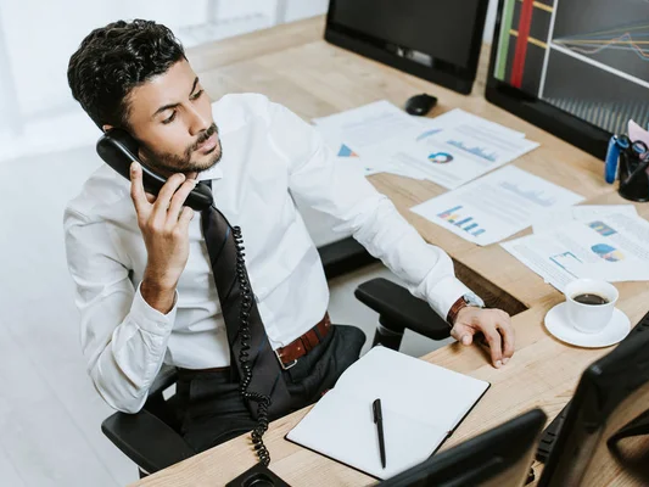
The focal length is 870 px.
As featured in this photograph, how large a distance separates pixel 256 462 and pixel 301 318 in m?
0.52

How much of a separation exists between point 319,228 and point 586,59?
1.31 meters

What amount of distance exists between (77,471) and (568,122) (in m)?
1.66

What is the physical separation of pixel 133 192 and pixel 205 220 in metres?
0.19

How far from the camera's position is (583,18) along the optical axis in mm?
2181

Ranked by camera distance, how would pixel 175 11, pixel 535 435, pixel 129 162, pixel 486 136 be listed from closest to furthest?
pixel 535 435
pixel 129 162
pixel 486 136
pixel 175 11

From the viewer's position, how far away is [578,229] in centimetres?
195

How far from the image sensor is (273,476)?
1327mm

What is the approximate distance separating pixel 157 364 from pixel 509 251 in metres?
0.80

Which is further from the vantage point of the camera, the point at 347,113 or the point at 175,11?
the point at 175,11

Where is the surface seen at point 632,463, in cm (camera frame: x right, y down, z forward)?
(47, 33, 132)

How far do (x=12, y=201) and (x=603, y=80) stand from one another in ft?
8.12

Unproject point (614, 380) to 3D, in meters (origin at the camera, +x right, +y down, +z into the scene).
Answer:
(0.31, 0.15, 0.93)

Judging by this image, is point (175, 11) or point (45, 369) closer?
point (45, 369)

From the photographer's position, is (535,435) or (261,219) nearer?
(535,435)

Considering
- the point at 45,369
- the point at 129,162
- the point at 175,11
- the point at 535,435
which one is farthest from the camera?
the point at 175,11

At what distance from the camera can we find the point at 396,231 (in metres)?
1.86

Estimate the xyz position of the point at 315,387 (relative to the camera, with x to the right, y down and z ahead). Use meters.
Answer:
(-0.02, 0.30, 1.83)

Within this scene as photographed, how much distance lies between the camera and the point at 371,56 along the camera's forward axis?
2791 mm

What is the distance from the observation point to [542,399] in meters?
1.46

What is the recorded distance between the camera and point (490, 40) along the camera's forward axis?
10.0ft

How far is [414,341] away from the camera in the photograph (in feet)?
9.42

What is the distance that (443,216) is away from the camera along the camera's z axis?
203cm
